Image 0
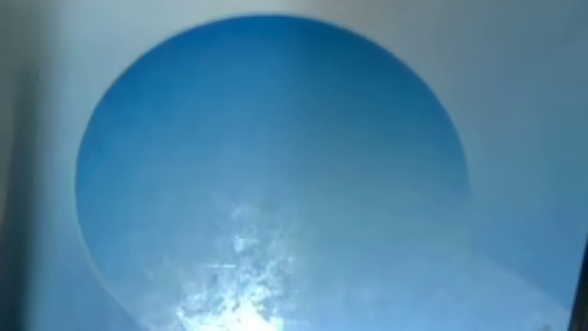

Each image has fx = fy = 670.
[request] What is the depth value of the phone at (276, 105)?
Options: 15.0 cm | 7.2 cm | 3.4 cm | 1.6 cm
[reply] 7.2 cm
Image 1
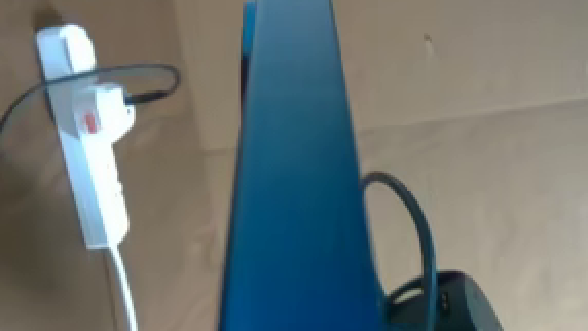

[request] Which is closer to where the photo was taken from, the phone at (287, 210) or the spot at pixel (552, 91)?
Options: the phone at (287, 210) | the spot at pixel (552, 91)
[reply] the phone at (287, 210)
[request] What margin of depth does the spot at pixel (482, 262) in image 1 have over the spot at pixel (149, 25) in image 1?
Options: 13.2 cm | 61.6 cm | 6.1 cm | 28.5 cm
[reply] 13.2 cm
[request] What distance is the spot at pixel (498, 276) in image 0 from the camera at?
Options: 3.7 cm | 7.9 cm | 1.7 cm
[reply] 7.9 cm
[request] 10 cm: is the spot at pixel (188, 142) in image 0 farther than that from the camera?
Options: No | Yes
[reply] No
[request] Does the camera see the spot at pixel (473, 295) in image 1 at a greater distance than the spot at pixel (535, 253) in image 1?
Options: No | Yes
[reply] No
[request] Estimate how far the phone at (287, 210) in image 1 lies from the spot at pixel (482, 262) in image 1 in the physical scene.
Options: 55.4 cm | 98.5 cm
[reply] 98.5 cm
